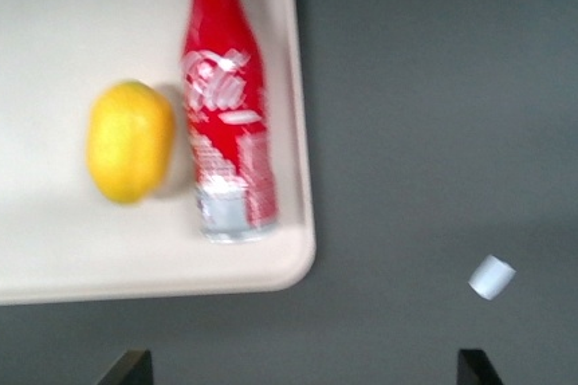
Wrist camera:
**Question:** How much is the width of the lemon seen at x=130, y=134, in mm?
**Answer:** 51 mm

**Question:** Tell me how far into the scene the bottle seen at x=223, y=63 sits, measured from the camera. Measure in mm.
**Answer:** 311 mm

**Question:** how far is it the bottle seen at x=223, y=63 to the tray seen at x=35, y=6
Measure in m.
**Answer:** 0.151 m

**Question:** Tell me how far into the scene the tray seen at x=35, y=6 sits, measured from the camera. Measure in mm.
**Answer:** 351 mm

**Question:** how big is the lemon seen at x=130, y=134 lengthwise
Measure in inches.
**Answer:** 3.2 in

